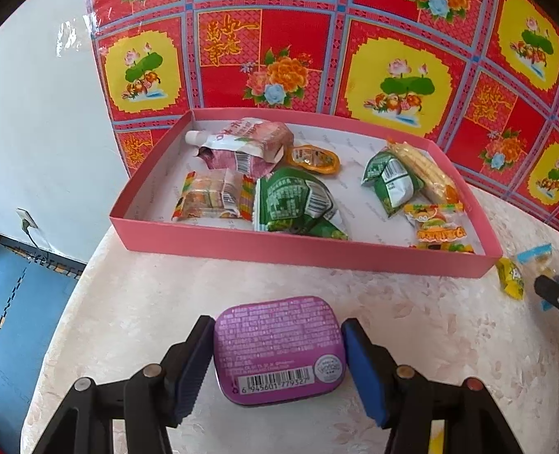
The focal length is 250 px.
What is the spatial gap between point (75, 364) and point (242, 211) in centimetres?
14.9

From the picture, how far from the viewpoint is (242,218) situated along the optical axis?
17.2cm

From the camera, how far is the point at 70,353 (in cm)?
9.7

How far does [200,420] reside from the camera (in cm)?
8.9

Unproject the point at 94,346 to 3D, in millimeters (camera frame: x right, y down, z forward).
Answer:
(-108, 66, 105)

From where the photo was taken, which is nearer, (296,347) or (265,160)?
(296,347)

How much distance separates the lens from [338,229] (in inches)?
6.03

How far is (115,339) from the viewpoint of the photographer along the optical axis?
110mm

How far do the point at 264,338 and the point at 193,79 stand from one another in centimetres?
27.1

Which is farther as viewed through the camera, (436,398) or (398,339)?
(398,339)

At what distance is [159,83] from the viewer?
0.240 m

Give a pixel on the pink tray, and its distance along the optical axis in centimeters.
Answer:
(295,247), 13.9 centimeters

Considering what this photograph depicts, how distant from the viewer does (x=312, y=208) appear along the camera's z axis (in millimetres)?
143

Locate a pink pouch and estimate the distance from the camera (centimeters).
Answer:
[246, 148], 18.6 centimeters

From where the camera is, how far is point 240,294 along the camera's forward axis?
0.456ft

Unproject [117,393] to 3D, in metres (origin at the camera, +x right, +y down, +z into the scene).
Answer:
(-0.055, 0.053, 0.057)

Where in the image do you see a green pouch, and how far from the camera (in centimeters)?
(300, 206), 14.0 centimeters

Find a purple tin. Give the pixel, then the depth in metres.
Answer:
(279, 350), 0.096 metres

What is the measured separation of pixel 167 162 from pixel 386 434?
255mm

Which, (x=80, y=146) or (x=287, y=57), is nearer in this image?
(x=287, y=57)

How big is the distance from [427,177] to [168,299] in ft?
0.720
